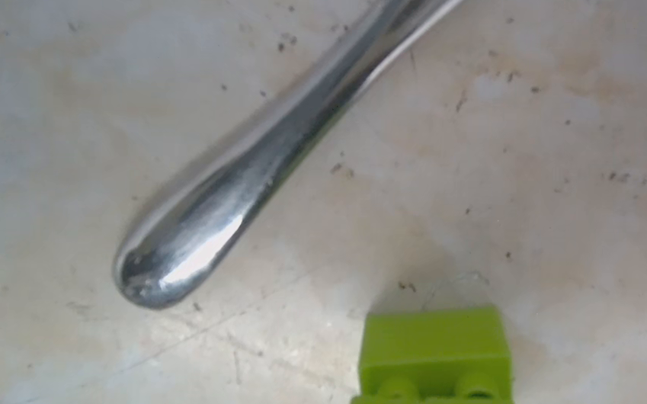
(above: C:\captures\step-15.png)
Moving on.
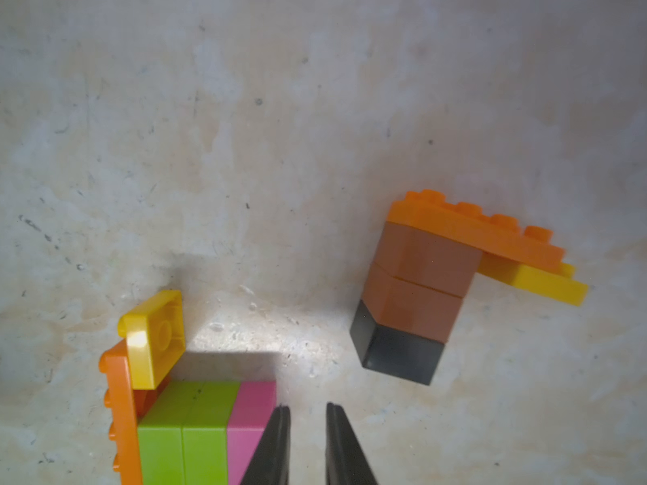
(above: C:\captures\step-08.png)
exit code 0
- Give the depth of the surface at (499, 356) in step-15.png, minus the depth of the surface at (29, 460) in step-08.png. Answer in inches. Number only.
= -1.5
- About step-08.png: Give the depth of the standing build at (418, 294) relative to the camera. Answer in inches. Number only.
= 4.3
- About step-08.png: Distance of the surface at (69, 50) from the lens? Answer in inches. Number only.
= 4.5
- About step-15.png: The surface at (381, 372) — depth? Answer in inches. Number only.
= 4.1
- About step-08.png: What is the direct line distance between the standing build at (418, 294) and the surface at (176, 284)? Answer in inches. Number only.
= 4.5
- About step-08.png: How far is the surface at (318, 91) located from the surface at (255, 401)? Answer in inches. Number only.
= 5.4
